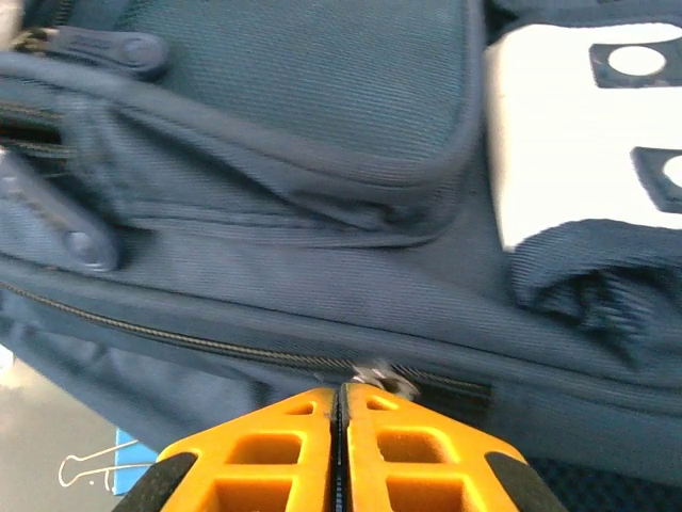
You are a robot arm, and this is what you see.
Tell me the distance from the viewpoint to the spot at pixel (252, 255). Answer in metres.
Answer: Around 0.111 metres.
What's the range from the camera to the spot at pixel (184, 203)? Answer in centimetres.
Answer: 10.8 centimetres or so.
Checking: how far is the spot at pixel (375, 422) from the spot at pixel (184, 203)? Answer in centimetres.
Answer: Best guess: 7.2 centimetres.
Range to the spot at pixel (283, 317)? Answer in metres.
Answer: It's roughly 0.110 metres from the lens.
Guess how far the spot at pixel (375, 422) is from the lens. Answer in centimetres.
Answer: I'd say 7.3 centimetres.
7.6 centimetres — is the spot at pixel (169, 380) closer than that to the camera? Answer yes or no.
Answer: No.
